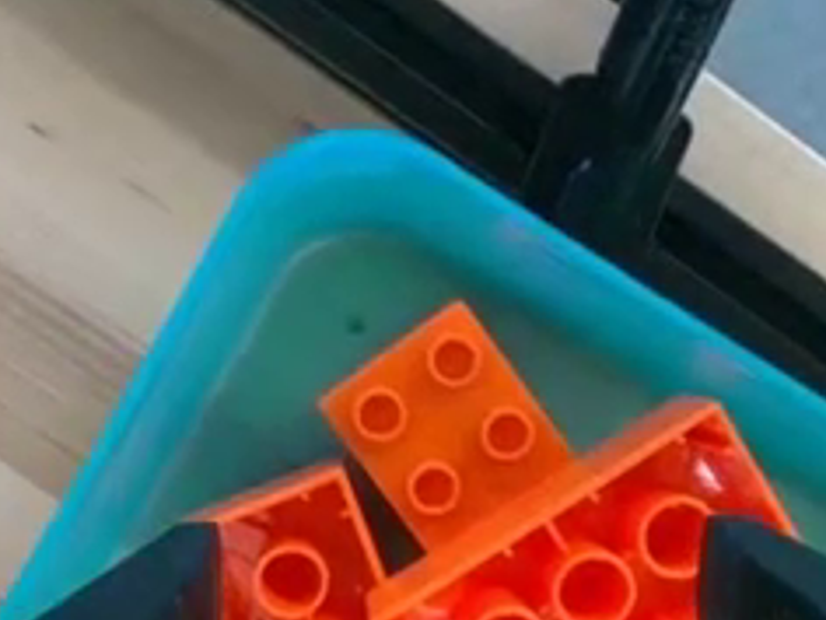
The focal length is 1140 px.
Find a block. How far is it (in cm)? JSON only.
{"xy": [439, 422], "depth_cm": 20.1}
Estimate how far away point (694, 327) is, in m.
0.159
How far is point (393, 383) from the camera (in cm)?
20.0
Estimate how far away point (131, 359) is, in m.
0.222
